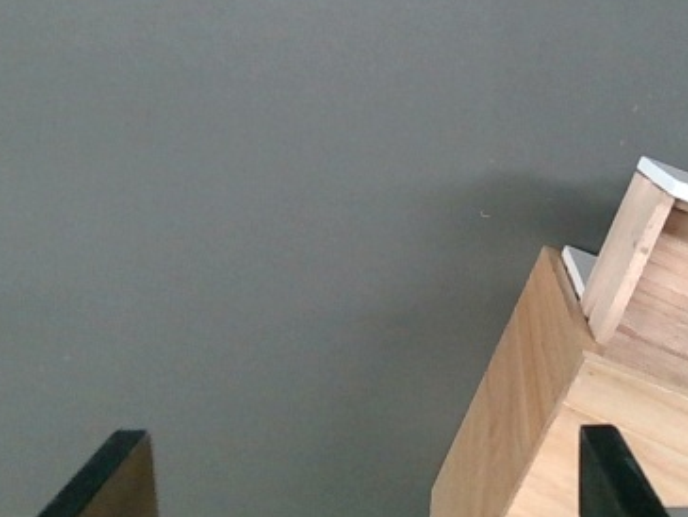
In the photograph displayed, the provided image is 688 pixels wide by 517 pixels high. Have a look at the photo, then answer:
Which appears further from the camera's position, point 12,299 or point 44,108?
point 12,299

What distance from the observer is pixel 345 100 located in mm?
585

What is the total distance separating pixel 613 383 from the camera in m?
0.402

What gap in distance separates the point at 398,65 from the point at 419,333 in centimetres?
23.0

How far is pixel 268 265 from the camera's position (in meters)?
0.642

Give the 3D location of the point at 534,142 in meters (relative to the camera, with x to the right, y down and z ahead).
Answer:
(0.153, -0.093, 0.571)

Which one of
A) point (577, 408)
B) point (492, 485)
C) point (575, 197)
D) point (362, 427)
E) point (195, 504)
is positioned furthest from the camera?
point (195, 504)

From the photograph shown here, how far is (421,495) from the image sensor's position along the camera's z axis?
2.271 ft

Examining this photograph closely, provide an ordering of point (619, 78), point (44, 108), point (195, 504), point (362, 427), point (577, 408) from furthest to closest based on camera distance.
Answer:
point (195, 504) > point (362, 427) > point (44, 108) > point (619, 78) > point (577, 408)

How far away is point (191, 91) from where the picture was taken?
0.603 m

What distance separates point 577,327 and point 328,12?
307 mm

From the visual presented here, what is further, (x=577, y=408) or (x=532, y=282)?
(x=532, y=282)

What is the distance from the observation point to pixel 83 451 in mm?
733

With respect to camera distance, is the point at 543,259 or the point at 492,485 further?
the point at 543,259

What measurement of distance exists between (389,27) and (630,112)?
0.663 feet

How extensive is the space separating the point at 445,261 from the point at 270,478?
0.889 feet

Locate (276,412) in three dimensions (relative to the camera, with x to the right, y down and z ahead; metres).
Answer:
(-0.060, 0.138, 0.687)

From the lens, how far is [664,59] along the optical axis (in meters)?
0.534

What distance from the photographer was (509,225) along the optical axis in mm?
597

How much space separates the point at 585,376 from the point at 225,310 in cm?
35.2

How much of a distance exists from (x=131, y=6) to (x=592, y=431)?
55.0cm

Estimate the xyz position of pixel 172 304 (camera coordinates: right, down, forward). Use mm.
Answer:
(-150, 39, 668)

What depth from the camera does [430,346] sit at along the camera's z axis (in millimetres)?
643
